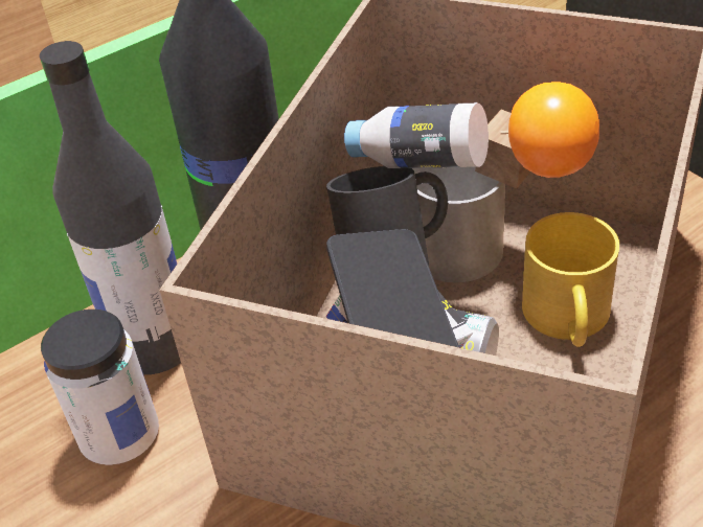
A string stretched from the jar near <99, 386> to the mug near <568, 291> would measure 0.381 metres.
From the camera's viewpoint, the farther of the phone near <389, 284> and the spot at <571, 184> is the spot at <571, 184>.
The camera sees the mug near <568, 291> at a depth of 0.836 metres.
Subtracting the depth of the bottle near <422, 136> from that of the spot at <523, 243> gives 0.174 metres.
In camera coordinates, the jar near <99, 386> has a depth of 0.755 metres.
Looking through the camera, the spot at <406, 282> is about 0.748 metres away.
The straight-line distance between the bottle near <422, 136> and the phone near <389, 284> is 0.129 metres.
